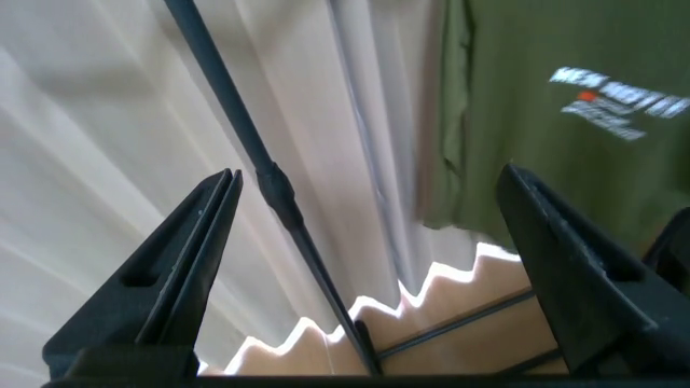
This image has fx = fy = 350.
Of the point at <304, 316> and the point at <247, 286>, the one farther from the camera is the point at <304, 316>.
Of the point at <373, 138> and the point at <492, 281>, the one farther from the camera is the point at <492, 281>.
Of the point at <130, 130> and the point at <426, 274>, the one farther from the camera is the point at <426, 274>.
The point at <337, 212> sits 755 millimeters from the camera.
